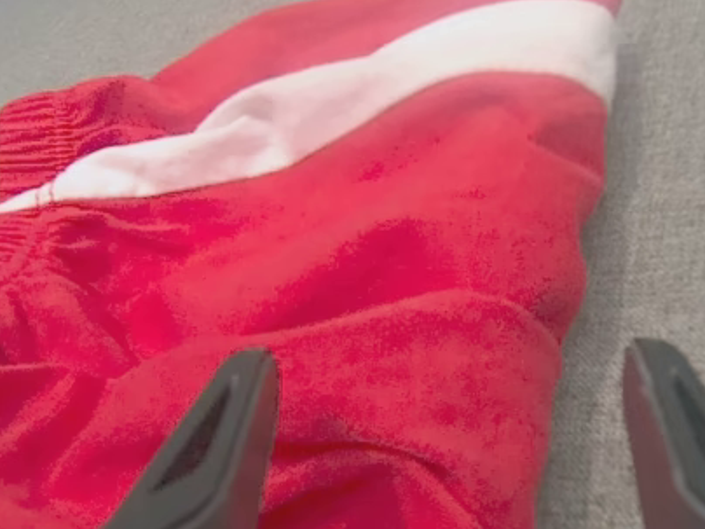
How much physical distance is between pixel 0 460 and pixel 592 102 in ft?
0.384

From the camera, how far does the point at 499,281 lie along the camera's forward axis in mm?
131

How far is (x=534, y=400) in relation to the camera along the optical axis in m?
0.126

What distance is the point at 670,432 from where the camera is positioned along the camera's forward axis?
0.085 metres

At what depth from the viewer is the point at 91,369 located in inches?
6.15

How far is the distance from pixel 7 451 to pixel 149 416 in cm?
2.6

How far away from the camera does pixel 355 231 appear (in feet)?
0.461

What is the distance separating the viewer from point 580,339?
5.85 inches

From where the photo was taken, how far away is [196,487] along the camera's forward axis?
0.275 feet

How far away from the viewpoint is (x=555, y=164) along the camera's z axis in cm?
14.3

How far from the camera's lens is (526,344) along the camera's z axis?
0.416 feet

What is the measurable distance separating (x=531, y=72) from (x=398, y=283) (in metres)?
0.049

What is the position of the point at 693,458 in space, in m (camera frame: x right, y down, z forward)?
(0.033, 0.019, 0.082)

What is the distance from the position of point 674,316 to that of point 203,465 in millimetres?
88

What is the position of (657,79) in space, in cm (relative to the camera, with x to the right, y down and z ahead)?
(6.5, -4.0, 17.8)

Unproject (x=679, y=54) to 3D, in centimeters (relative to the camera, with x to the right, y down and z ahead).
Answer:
(7.1, -4.6, 18.0)
